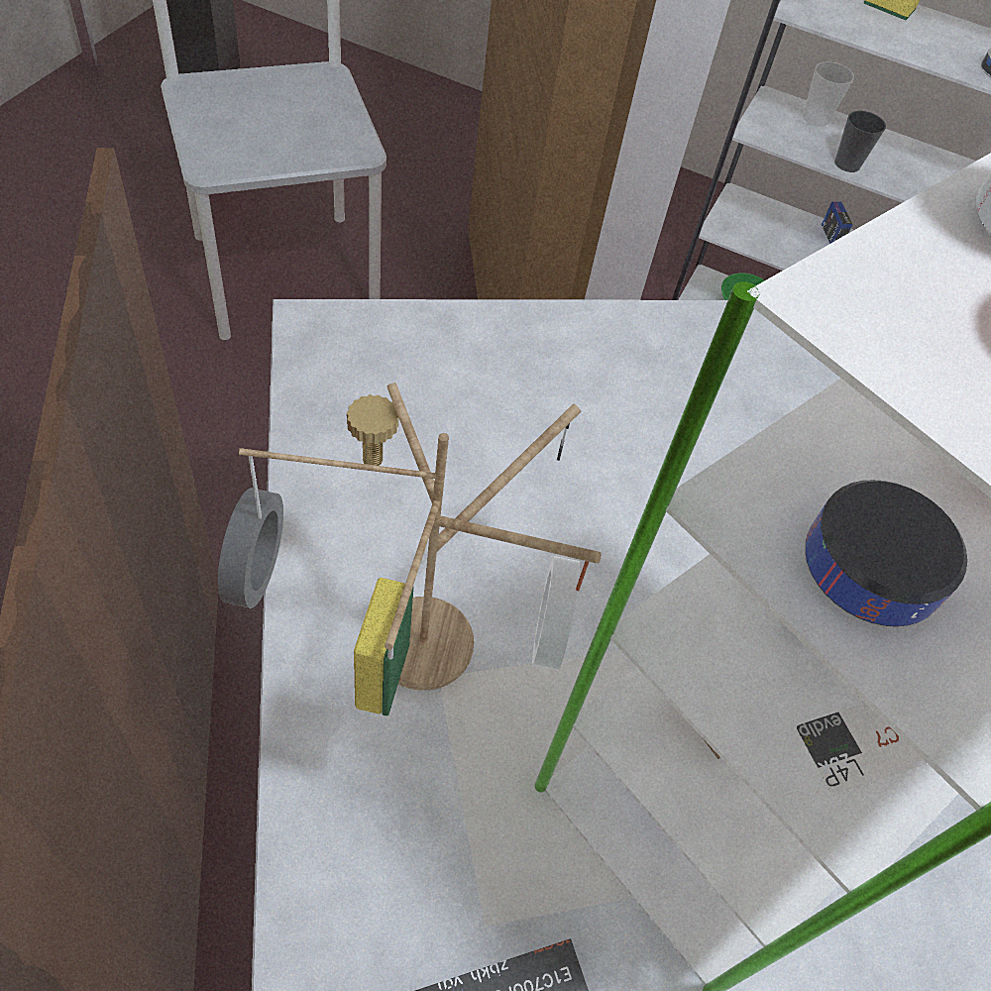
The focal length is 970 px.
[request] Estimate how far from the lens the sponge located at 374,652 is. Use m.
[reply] 0.755
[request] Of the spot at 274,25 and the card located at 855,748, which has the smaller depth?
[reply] card located at 855,748
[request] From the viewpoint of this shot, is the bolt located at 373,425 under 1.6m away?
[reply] yes
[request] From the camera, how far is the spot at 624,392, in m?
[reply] 1.355
